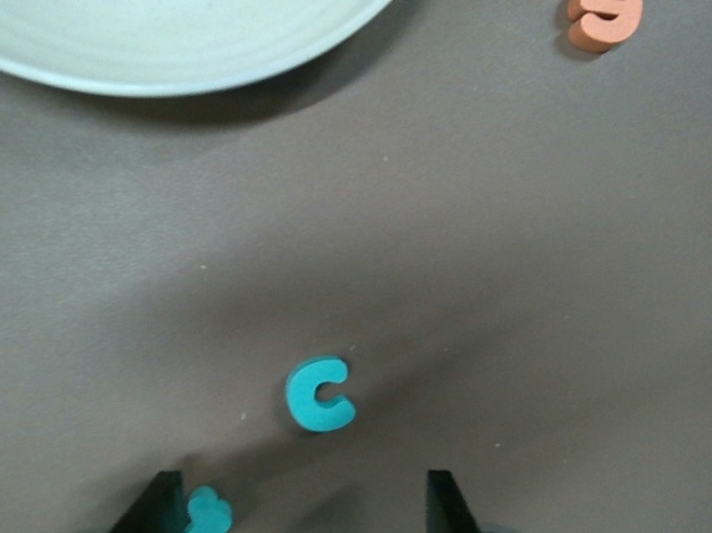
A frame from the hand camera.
- forward reach from the jaw tips to the orange letter at (606,23): 0.02 m.
- Image up/down needed from the gripper axis for the orange letter at (606,23): Up.
- lateral correction for the orange letter at (606,23): Right.
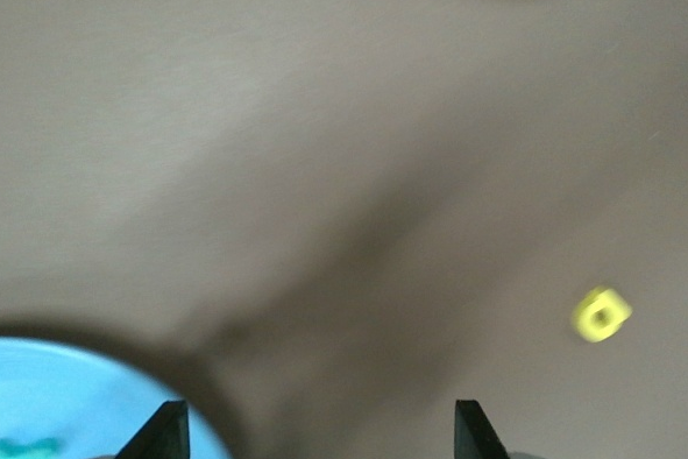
- forward reach from the jaw tips to the teal letter at (23,449): 0.03 m.
- Image up/down needed from the gripper axis for the blue plate at (82,409): Down.
- lateral correction for the blue plate at (82,409): Left.
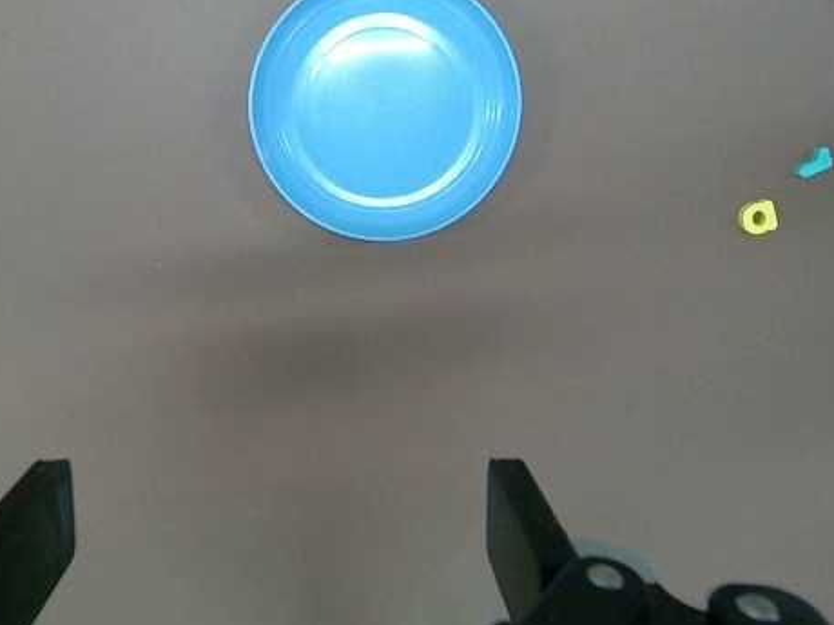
- forward reach from the jaw tips to the empty blue plate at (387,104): 0.38 m.
- Image up/down needed from the gripper axis for the empty blue plate: Up.
- lateral correction for the empty blue plate: Right.
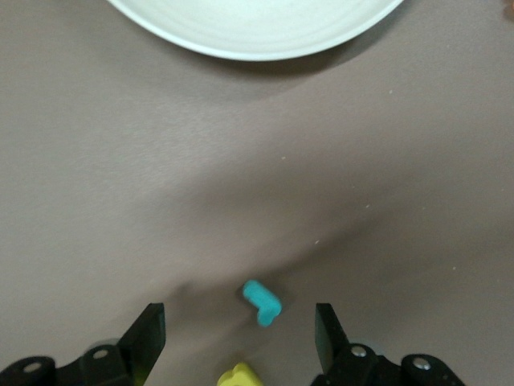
- lateral correction for the teal letter at (261,301): Right.
